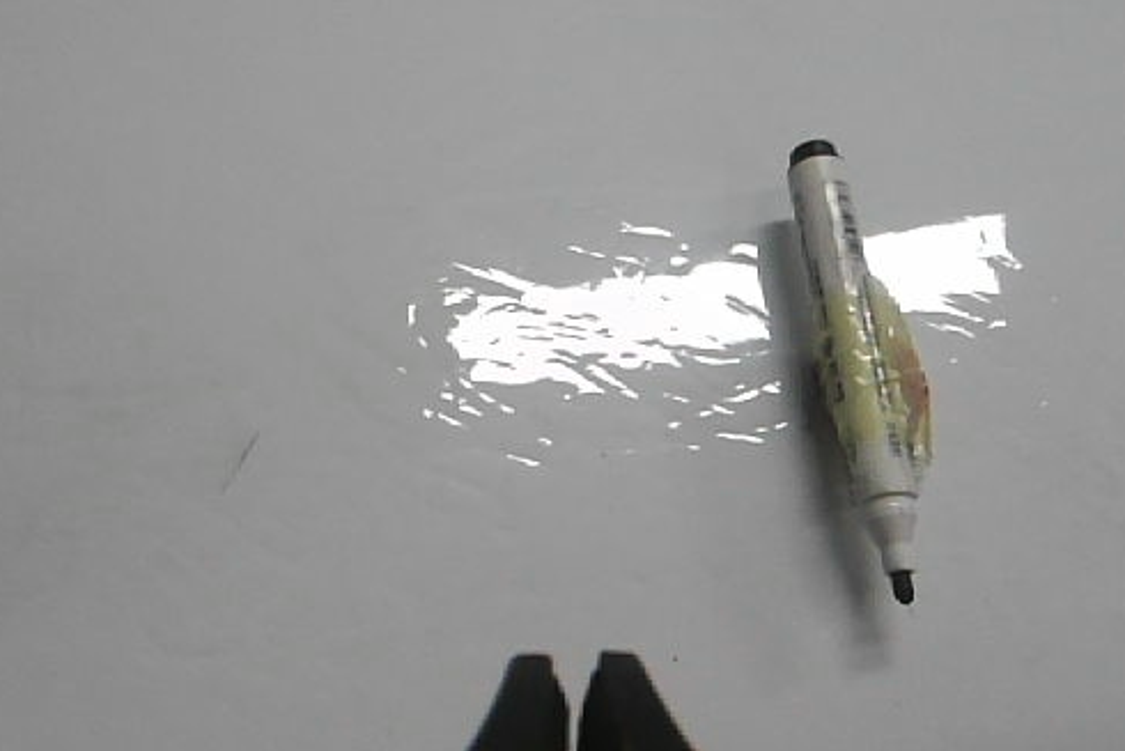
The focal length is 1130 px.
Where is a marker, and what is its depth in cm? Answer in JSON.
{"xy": [875, 389], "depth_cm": 26.5}
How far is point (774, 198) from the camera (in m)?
0.340
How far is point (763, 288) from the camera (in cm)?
32.7
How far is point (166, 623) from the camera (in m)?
0.279
